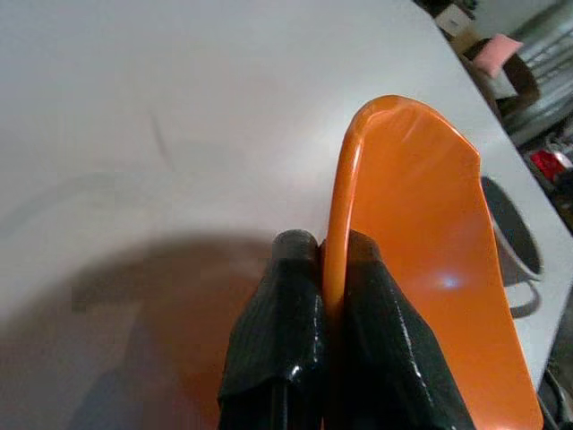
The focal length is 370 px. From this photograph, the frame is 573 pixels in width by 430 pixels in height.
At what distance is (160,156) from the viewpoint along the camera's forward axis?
7.04 inches

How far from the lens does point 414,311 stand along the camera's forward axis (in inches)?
2.54

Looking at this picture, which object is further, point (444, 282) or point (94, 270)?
point (444, 282)

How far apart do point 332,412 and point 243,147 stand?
18.1 cm

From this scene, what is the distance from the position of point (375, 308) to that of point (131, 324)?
10.6 cm

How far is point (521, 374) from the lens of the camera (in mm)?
177

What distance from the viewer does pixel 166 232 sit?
161 millimetres

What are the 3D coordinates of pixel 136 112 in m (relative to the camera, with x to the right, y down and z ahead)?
(-0.078, -0.052, 0.182)

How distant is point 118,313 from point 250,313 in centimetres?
9.2

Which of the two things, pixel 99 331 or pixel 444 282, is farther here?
pixel 444 282

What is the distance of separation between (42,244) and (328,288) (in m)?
0.112

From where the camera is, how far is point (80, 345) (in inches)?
4.75

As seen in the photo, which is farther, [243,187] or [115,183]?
[243,187]

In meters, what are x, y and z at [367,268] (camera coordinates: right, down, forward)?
(0.015, 0.010, 0.070)

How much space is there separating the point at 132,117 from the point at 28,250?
0.083m

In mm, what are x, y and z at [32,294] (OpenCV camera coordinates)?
(-85, 26, 118)

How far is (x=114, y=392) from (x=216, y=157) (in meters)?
0.126

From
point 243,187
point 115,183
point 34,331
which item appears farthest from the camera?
point 243,187

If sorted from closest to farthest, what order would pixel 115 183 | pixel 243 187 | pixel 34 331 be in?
pixel 34 331
pixel 115 183
pixel 243 187

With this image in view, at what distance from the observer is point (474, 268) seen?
0.613 ft

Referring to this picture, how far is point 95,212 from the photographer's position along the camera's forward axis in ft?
0.473

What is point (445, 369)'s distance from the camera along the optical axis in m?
0.060

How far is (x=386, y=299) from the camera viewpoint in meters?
0.063
